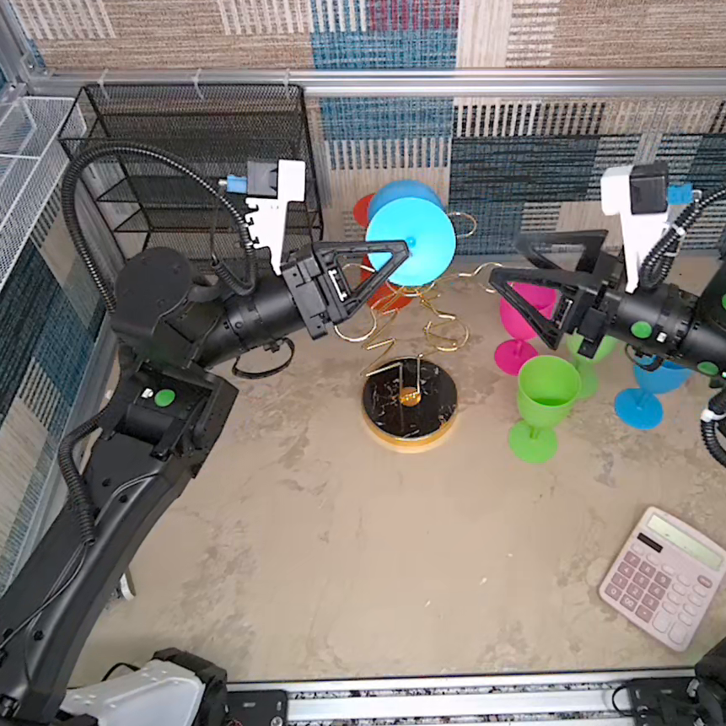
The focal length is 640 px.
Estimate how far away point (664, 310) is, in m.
0.498
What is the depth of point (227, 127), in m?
1.046
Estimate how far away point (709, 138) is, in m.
1.077
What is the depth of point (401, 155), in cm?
109.6
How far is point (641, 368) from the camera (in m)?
0.545
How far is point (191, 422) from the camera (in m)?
0.483
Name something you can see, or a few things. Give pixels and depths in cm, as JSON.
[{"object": "pink calculator", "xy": [663, 558], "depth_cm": 84.5}]
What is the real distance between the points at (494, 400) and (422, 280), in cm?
52.9
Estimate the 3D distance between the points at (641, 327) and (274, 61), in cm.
70.8
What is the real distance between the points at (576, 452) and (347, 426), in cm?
35.3
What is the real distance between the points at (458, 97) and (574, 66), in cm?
18.1
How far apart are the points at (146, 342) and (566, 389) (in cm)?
60.5
